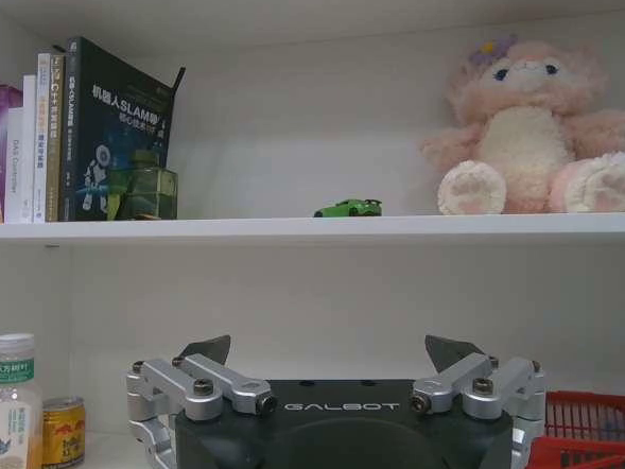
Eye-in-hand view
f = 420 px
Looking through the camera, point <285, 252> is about 68 cm away.
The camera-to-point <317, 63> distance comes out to 69 cm.
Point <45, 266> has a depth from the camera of 69 cm.
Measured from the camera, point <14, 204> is 56 cm away.
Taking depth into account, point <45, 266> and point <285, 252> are 41 cm apart.
